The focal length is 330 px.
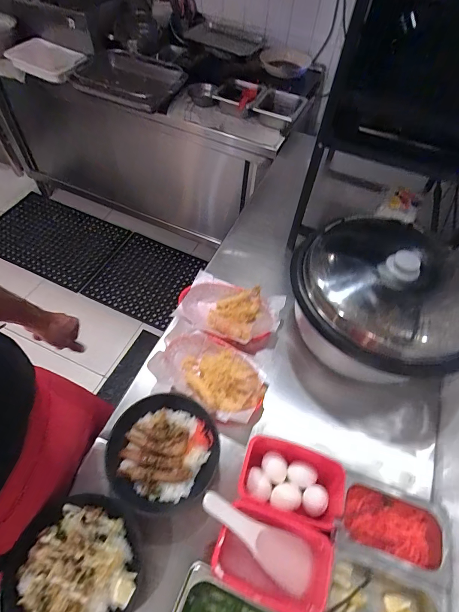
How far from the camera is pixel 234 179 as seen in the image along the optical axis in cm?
139.3

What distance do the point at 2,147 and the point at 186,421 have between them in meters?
2.346

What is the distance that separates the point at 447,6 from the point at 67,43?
1460mm

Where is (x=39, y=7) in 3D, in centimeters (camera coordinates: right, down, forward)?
(-76.5, -120.1, 132.9)

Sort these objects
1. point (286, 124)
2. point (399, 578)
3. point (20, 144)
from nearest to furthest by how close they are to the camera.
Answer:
point (399, 578)
point (286, 124)
point (20, 144)

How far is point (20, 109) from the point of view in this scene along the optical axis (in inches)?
67.23

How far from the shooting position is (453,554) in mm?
495

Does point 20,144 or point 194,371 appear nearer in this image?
point 194,371

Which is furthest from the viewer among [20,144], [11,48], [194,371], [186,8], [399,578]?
[20,144]

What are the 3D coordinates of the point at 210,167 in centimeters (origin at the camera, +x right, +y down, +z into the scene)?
(-8.0, -59.0, 141.0)

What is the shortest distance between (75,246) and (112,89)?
3.180ft

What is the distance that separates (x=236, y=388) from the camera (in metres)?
0.647

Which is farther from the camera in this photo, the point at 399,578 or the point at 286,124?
the point at 286,124

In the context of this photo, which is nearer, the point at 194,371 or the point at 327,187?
the point at 194,371

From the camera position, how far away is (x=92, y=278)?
183.0 cm

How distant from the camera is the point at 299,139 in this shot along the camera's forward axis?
1216 mm

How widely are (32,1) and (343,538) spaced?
80.13 inches

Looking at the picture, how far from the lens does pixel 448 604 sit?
0.464m

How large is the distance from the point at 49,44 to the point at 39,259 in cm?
103.2

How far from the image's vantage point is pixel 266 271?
2.857ft

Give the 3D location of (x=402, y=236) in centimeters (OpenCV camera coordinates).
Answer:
(36.9, -14.9, 70.5)

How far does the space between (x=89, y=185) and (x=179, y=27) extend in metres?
0.899

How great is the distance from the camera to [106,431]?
612mm
